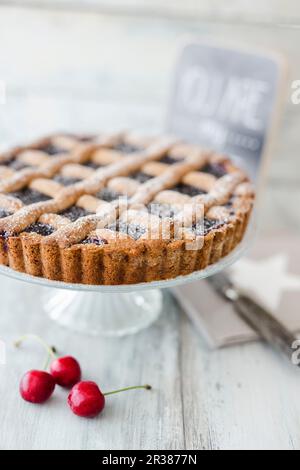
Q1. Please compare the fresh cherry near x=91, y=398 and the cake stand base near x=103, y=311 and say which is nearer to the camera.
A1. the fresh cherry

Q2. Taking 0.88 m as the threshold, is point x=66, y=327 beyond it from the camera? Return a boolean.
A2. false

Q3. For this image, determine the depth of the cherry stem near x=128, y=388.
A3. about 0.584 m

